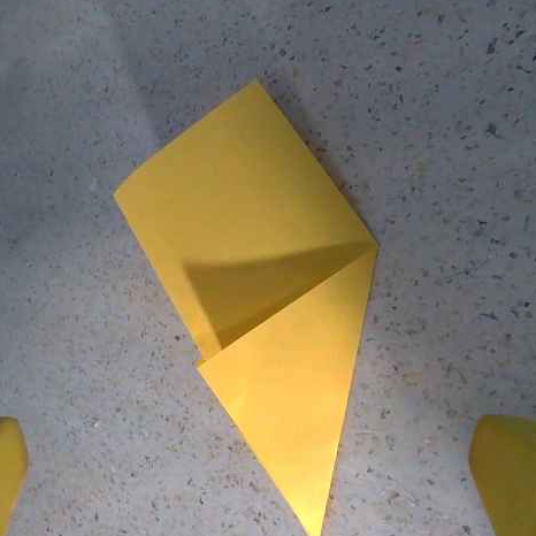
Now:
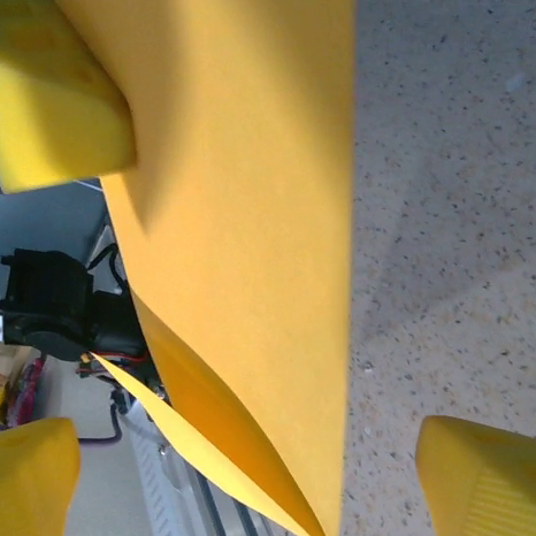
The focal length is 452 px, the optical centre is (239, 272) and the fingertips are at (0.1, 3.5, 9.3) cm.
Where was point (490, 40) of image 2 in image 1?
[74, 165]
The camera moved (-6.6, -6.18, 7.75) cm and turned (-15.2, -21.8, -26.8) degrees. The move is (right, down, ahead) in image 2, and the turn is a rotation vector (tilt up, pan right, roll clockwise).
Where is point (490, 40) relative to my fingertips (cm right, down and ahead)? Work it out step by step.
In image 1: (74, 165)
Lens distortion: small
Corrected for the turn = (74, 165) rotated by (15.2, 21.8, 26.8) degrees = (339, 8)
Disparity in x = 339 - 490 = -151 px
Pixels from centre = 339 - 239 = 100 px
Depth = (focal length * move right - pixels from centre * move ahead) / disparity = (452 * (-6.6) - 100 * 7.75) / (-151) = (-2983.2 - 775) / (-151) = -3758.2 / (-151) = 24.9 cm
Right of the camera ≈ 14.0 cm
Down from the camera ≈ -13.0 cm
Offset = (right, down, depth) - fingertips = (14.0, -13.0, 24.9) - (0.1, 3.5, 9.3) = (13.9, -16.5, 15.6) cm
Between the fingers? no
